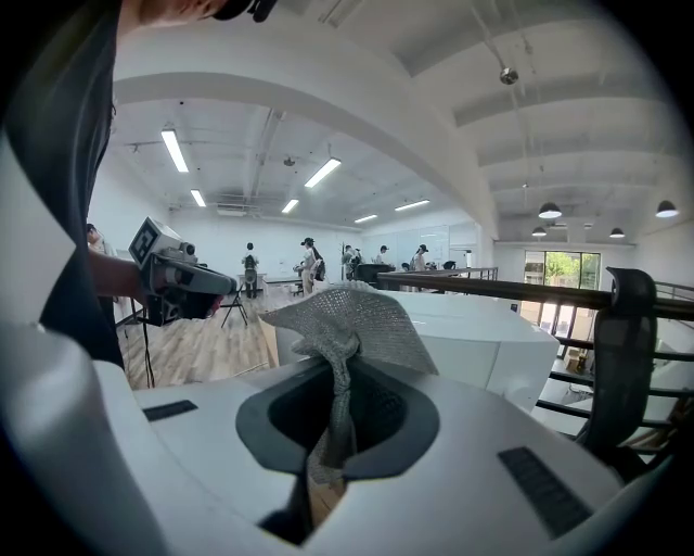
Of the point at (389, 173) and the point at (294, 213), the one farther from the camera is the point at (294, 213).
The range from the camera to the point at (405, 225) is 5.64 metres.
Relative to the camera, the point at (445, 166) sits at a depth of 1.75 metres.
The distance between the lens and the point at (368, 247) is 6.52 metres.
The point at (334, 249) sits 6.56 metres from the camera.
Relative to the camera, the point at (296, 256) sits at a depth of 6.08 metres.
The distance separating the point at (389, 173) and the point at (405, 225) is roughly 2.05 metres.
